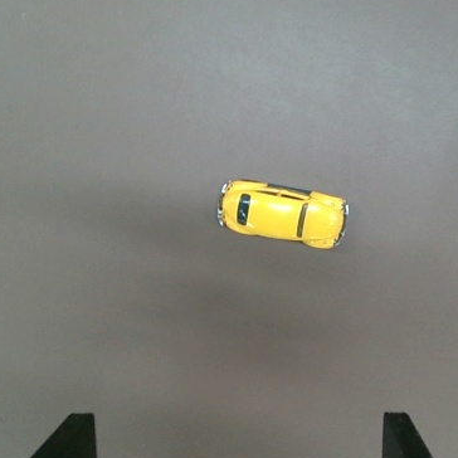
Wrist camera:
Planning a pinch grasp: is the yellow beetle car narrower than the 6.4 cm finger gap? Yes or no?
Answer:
Yes
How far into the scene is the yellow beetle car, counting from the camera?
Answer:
40 cm
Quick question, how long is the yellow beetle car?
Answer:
11 cm
